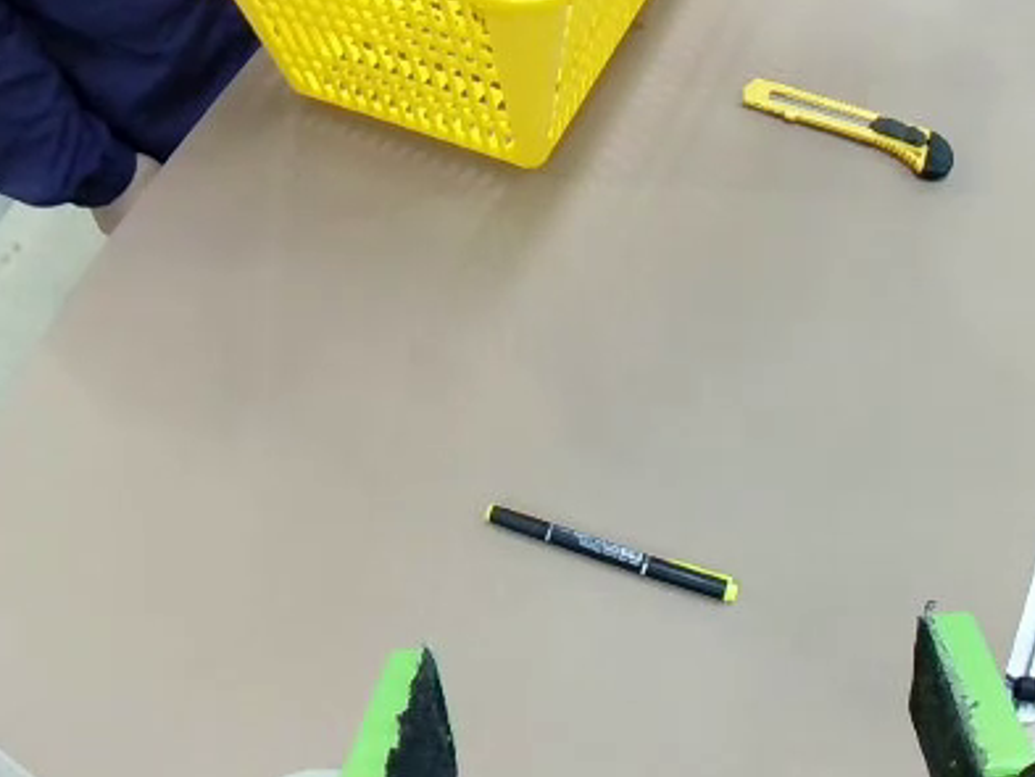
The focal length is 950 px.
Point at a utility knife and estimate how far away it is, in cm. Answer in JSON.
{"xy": [844, 125], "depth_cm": 60.1}
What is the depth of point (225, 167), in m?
0.585
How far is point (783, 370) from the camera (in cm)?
53.3
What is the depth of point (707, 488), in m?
0.501
